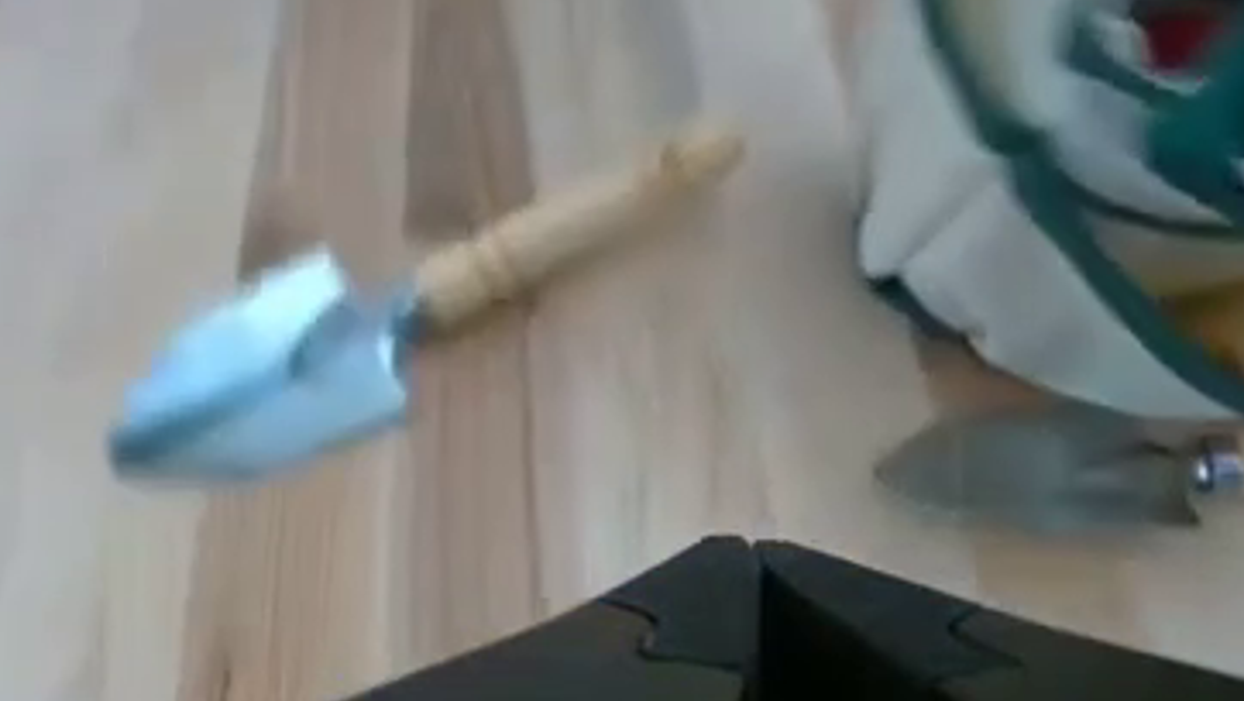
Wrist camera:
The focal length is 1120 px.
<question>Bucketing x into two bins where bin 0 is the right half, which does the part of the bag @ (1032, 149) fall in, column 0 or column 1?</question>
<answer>Column 0.</answer>
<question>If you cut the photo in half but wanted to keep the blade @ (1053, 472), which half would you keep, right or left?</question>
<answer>Right.</answer>
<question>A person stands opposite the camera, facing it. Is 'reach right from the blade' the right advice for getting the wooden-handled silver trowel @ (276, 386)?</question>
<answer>Yes.</answer>
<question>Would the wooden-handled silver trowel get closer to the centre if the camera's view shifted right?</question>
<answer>No.</answer>
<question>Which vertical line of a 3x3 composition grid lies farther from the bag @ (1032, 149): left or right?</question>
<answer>Left.</answer>
